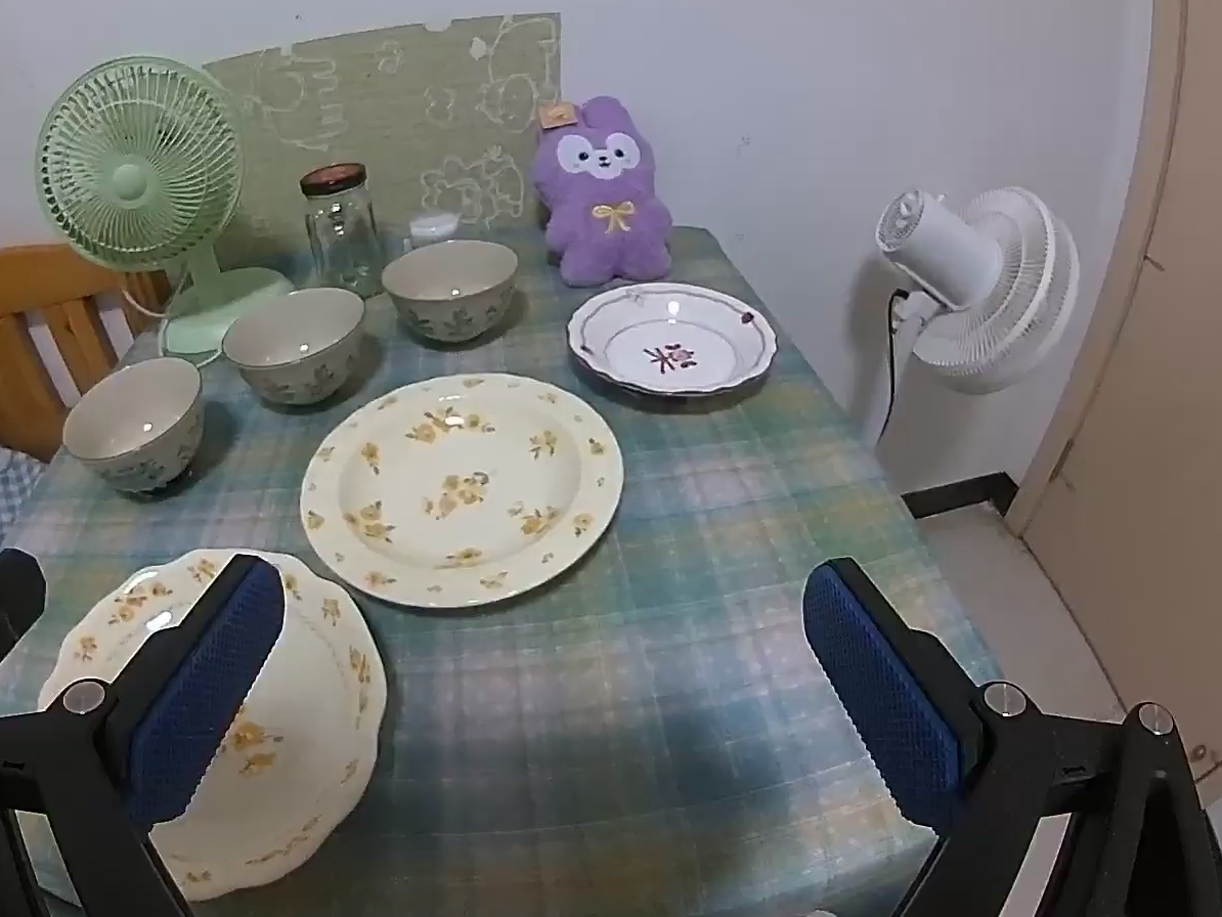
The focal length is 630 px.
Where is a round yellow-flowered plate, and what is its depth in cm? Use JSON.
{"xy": [463, 490], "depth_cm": 41.7}
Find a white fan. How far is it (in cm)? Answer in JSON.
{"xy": [975, 287], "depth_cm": 63.6}
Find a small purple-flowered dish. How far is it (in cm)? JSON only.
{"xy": [674, 346], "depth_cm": 54.6}
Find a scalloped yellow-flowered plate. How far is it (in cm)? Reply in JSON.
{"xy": [313, 715], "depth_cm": 27.7}
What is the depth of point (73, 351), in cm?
77.1
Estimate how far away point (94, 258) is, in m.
0.501
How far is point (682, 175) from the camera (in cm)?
75.6
